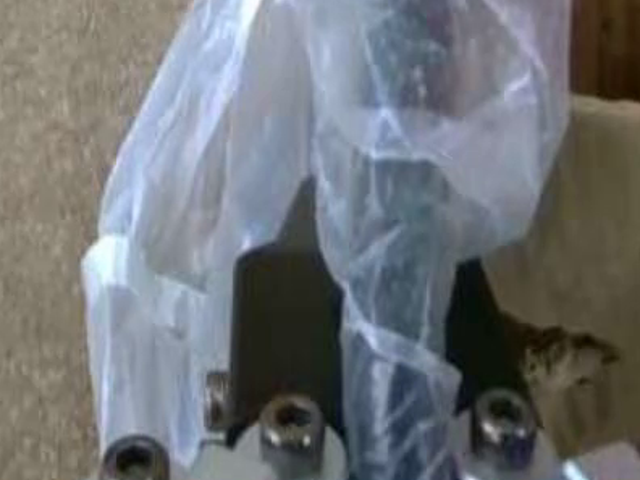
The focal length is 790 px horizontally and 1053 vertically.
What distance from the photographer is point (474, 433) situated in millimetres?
104

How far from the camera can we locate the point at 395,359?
4.11 inches

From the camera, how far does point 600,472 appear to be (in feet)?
0.293

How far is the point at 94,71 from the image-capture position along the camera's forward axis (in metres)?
0.396

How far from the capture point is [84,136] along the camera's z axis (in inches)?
15.11

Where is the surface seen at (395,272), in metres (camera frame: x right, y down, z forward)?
(0.010, 0.003, 0.108)

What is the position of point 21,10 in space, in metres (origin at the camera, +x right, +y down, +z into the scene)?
(-0.153, -0.089, 0.397)

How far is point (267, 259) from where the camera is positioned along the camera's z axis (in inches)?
4.96

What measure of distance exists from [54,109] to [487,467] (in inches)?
12.95

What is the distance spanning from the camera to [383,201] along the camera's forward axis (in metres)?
0.108

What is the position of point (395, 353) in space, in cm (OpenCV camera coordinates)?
(1.0, 1.1, 10.5)

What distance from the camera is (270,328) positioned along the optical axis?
0.116 metres

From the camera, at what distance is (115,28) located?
1.334 feet
